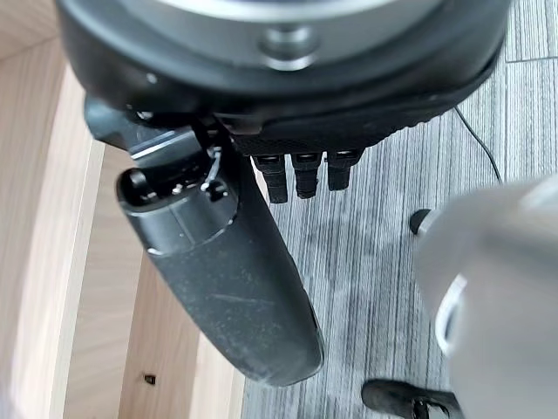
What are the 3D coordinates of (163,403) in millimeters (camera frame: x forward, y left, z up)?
(591, 259, -424)

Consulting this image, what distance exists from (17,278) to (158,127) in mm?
378

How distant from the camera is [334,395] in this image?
1.895 ft

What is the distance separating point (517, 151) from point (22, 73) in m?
0.861

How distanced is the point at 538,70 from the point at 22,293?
94.1 cm

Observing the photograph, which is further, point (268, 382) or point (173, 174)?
point (268, 382)

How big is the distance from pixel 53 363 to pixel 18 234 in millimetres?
160

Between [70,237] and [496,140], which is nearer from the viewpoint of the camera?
[70,237]

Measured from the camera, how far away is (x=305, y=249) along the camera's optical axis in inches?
25.20

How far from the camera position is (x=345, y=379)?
573mm

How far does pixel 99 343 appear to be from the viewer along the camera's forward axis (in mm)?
578

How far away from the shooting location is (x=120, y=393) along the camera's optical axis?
2.063 ft

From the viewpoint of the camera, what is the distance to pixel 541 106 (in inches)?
20.36

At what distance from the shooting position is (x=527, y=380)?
0.138 m

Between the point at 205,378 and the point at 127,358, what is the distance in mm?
222

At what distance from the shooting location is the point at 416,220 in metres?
0.557

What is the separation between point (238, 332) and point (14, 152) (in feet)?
1.429

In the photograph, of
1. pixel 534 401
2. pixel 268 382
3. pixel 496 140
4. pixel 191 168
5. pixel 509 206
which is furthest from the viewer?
pixel 496 140

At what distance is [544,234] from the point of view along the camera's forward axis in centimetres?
15.6

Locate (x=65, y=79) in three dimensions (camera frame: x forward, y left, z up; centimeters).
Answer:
(31.6, 25.7, 16.6)

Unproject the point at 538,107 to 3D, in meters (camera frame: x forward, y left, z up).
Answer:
(0.519, -0.530, 0.221)

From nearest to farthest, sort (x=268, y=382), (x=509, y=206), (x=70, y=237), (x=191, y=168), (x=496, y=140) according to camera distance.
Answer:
(x=191, y=168) < (x=268, y=382) < (x=509, y=206) < (x=70, y=237) < (x=496, y=140)

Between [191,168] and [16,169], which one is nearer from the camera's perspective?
[191,168]
